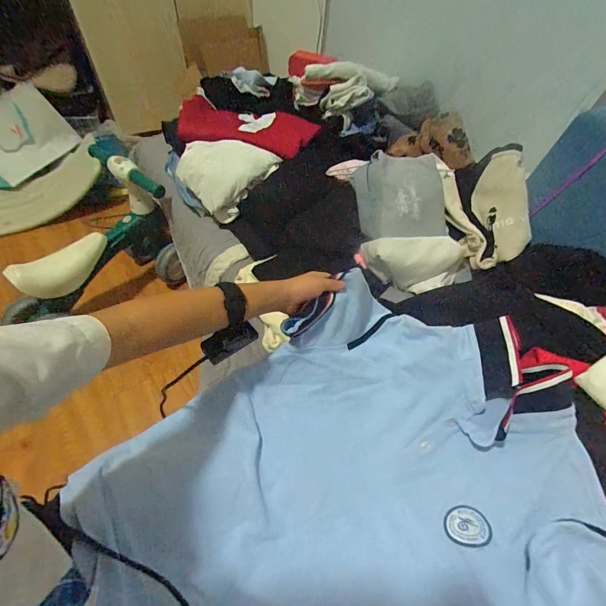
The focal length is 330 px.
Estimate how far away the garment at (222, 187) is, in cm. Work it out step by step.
Opposite edges: (266, 150), (210, 216)
Real span ≈ 20.2 cm
Span in the image = √((266 - 210)² + (216 - 150)²) = 87 px
Depth = focal length · real span / span in the image = 330 · 20.2 / 87 = 76.6 cm
